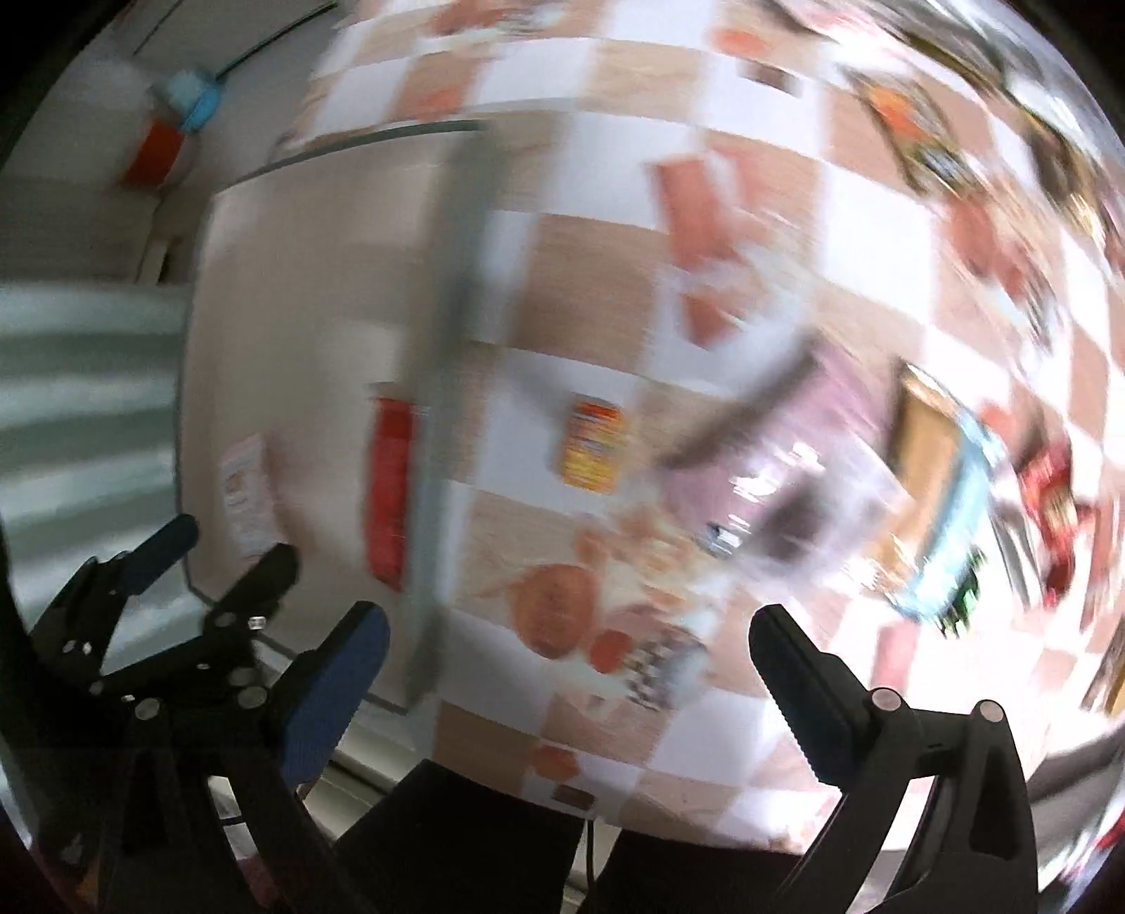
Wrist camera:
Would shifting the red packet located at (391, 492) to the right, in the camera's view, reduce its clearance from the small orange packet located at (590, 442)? yes
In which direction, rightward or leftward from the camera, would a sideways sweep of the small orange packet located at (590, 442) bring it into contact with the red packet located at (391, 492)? leftward
